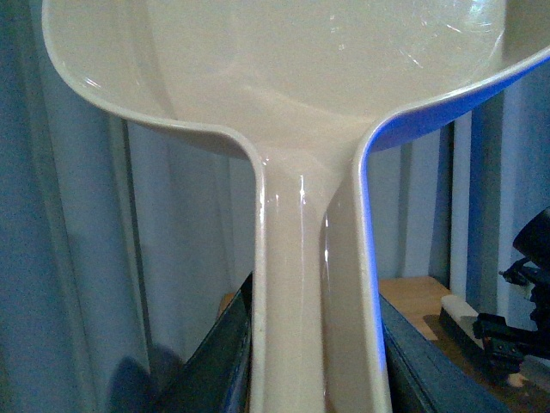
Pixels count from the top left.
Of the two, the spot at <190, 379> and the spot at <192, 94>, which is closest to the camera?
Answer: Of the spot at <190, 379> and the spot at <192, 94>, the lower depth value goes to the spot at <190, 379>.
Of the two, the spot at <464, 285> and the spot at <430, 72>, which is closest to the camera?
Answer: Of the spot at <464, 285> and the spot at <430, 72>, the lower depth value goes to the spot at <430, 72>.
Of the two, the spot at <345, 259> and the spot at <394, 201>, which is closest to the camera?
Answer: Of the spot at <345, 259> and the spot at <394, 201>, the lower depth value goes to the spot at <345, 259>.
